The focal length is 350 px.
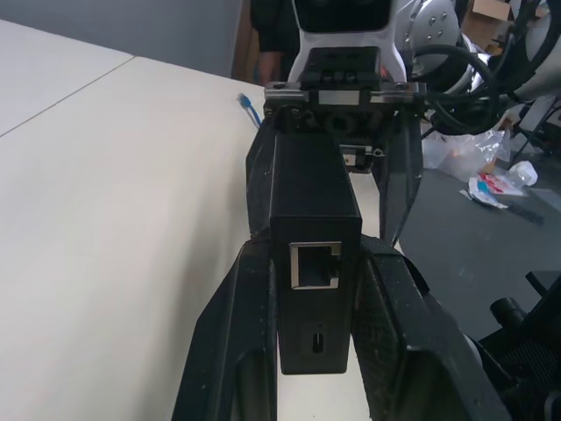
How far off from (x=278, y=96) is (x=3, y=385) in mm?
185

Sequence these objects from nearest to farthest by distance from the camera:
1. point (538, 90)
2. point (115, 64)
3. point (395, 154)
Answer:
point (395, 154) → point (538, 90) → point (115, 64)

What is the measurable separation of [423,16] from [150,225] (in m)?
0.250

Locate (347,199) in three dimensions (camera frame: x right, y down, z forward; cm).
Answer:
(1.6, -0.3, 8.3)

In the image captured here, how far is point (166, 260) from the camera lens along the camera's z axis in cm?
24.7

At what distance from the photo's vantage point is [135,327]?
0.200 metres

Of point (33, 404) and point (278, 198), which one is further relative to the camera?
point (33, 404)

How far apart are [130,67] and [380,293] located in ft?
1.892

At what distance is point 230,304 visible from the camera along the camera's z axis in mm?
67

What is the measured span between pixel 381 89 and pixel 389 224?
0.059 meters

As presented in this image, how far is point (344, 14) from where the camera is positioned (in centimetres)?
15.5

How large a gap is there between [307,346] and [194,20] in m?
0.939

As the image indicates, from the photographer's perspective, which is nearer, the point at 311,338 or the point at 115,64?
the point at 311,338

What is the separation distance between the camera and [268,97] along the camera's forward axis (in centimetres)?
15.8

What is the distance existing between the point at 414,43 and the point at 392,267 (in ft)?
0.740

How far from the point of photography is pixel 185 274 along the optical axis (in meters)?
0.240

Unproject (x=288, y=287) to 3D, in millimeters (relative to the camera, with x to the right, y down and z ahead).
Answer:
(2, 19, 85)

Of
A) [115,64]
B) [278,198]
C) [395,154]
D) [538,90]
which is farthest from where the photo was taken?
[115,64]

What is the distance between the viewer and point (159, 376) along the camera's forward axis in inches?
7.11

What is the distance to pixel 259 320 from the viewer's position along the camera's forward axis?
6.3cm

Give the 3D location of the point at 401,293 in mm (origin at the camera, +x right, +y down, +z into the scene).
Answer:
(23, 16, 66)

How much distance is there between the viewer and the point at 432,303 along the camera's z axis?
64 millimetres
